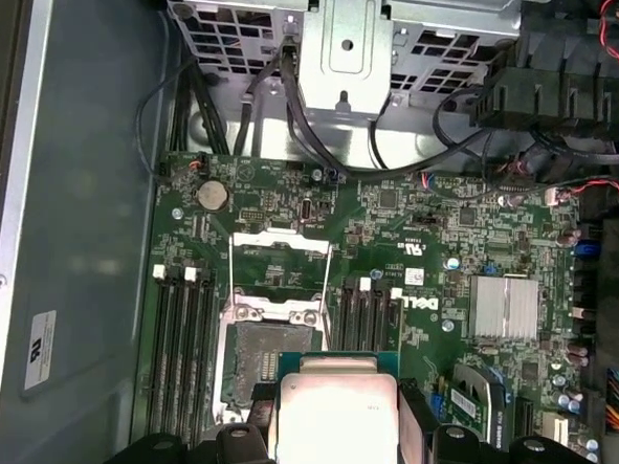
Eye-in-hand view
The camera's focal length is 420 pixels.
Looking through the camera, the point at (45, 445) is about 7 in away.
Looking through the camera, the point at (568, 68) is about 9 in away.
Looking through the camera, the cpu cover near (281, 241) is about 11 in away.
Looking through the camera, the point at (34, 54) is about 6 in away.
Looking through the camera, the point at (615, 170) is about 11 in away.
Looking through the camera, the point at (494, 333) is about 11 in away.
